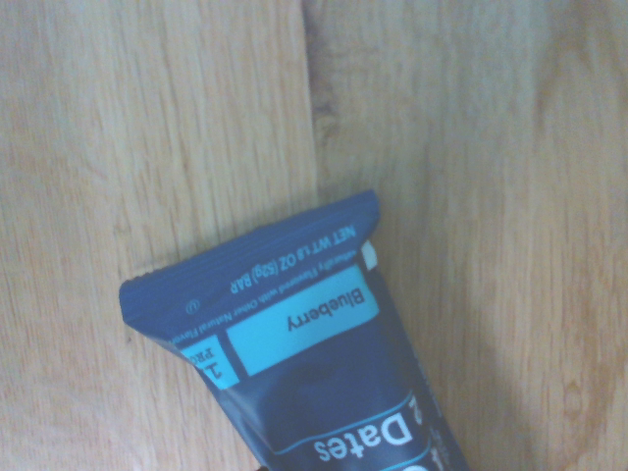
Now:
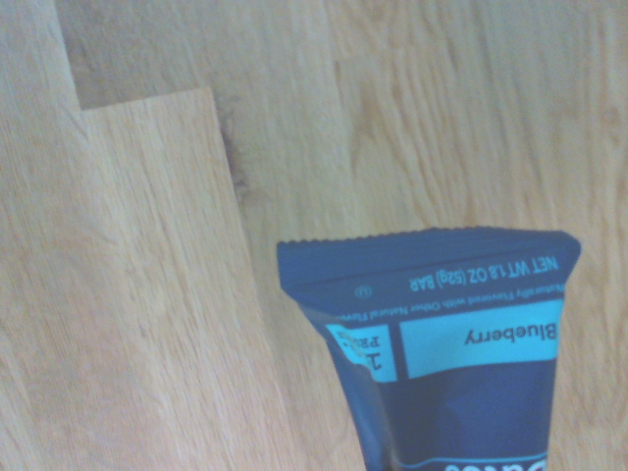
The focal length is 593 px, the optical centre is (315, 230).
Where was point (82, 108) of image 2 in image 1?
out of view
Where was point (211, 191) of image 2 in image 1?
[272, 116]
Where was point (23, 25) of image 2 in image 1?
out of view
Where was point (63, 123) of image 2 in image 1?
out of view
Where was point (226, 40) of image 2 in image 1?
out of view
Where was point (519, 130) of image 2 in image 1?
out of view
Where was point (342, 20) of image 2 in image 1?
out of view
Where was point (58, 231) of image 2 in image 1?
[21, 140]
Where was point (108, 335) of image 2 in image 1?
[77, 321]
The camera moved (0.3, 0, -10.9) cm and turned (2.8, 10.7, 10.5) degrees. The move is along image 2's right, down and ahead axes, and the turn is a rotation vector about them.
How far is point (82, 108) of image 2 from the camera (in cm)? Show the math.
Match in image 1: out of view, so can't triangulate
Estimated depth ≈ 23.4 cm
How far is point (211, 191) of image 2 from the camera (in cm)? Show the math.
Match in image 1: (272, 116)
Lens distortion: small
Without the rotation = (272, 116) rotated by (-2.8, -10.7, -10.5) degrees = (141, 163)
Parallax in x = 141 − 211 = -70 px
Pixels from centre = 141 − 315 = -174 px
Depth = (focal length × move right − pixels from centre × move ahead) ÷ parallax = (593 × 0.3 − (-174) × (-10.9)) ÷ (-70) = (177.9 − 1896.6) ÷ (-70) = -1718.7 ÷ (-70) = 24.6 cm
